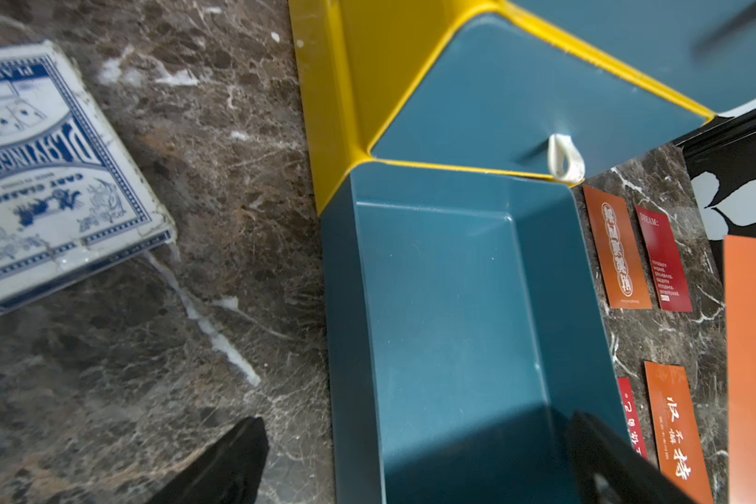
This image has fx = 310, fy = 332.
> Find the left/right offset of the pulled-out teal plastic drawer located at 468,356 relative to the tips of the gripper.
Right by 4.0 cm
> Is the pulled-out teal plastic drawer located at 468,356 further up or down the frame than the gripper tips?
Up
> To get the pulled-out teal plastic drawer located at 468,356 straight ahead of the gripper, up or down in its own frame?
Down
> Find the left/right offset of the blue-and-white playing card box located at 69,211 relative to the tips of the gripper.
Left by 13.9 cm
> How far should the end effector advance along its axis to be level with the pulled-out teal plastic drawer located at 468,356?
10.4 cm
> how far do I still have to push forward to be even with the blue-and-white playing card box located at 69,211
5.7 cm
